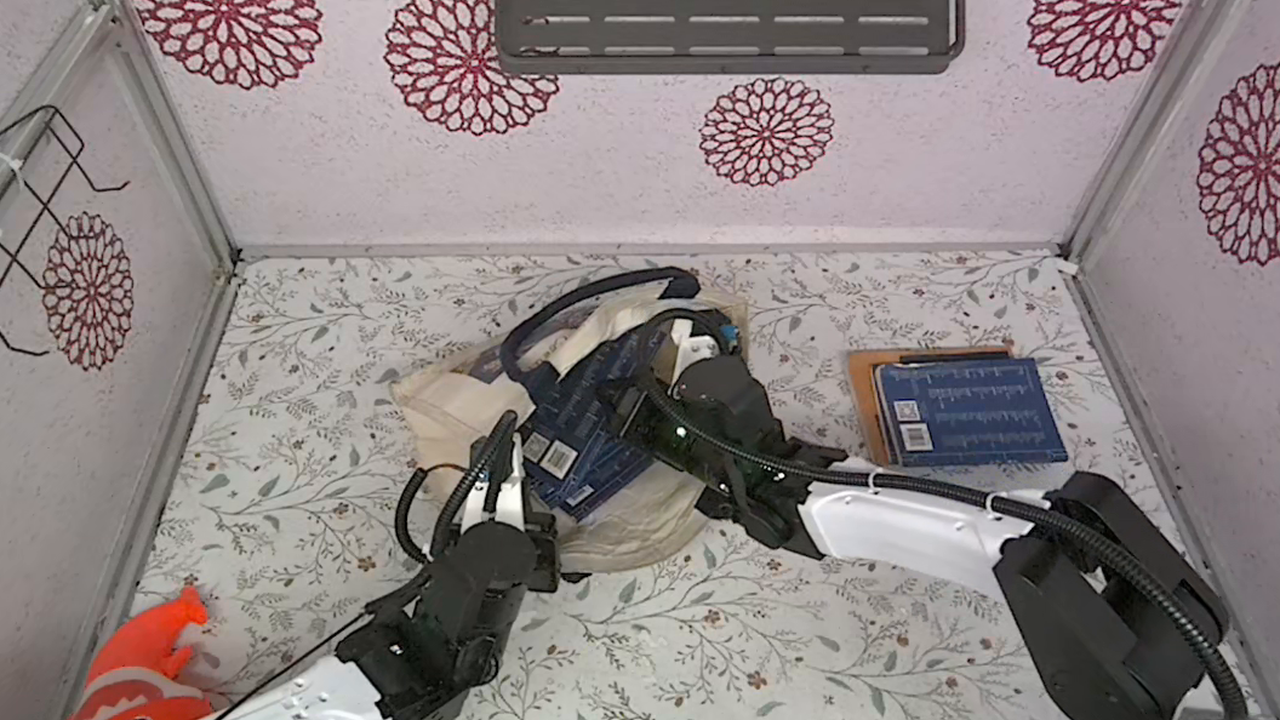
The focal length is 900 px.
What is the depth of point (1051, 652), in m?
0.506
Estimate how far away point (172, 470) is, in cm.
103.6
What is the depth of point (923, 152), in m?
1.171
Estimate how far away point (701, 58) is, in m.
0.954
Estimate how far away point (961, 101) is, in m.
1.110
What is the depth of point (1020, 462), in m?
1.011
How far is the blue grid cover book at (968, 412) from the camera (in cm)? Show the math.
Edge pixels: (883, 417), (1054, 408)
Actual size ≈ 19.3 cm
Size in the image = √((1054 − 883)² + (417 − 408)²) = 171 px
Distance from the camera = focal length × actual size / size in the image = 900 × 19.3 / 171 = 101.6 cm
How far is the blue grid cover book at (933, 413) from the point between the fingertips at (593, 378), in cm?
41.4
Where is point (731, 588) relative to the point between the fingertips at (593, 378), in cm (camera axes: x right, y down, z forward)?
14.2, 21.9, 4.9
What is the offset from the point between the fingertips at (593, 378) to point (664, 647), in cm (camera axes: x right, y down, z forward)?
7.0, 26.5, 0.4
